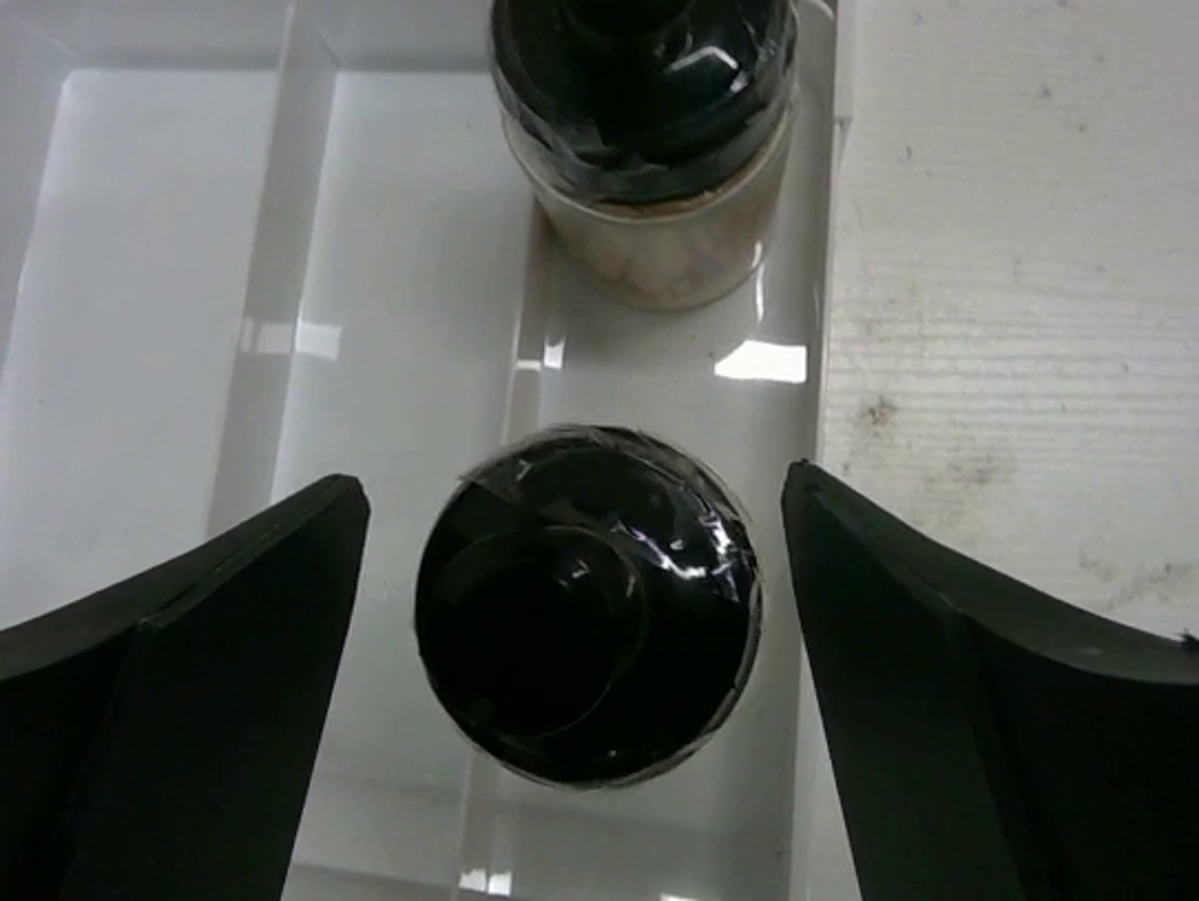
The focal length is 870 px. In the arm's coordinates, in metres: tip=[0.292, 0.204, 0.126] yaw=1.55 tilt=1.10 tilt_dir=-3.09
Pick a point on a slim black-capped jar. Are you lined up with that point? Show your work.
Slim black-capped jar: at (589, 581)
Spot straight below the gripper: (572, 490)
Error right in the image ≈ 0.010 m
Error up in the image ≈ -0.015 m
Image right, in the arm's axes = (cos(yaw), sin(yaw)) = (cos(1.55), sin(1.55)) = (0.021, 1.000)
Image up, in the arm's axes = (-sin(yaw), cos(yaw)) = (-1.000, 0.021)
Move = error right × image right + error up × image up = 0.010 × (0.021, 1.000) + (-0.015) × (-1.000, 0.021) = (0.015, 0.010) m
New position = tip + move = (0.292, 0.204) + (0.015, 0.010) = (0.307, 0.214) m
Length of the move = √(0.015² + 0.010²) = 0.018 m
Lined up (within 0.02 m)? 0.018 < 0.02, so yes
